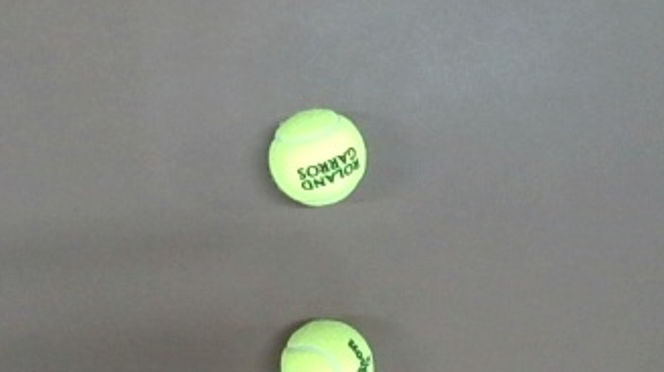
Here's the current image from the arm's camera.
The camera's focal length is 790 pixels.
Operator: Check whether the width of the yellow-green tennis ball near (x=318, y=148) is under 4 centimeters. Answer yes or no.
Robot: No.
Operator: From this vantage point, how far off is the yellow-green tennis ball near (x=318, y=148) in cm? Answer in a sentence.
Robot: It's 52.6 centimeters away.
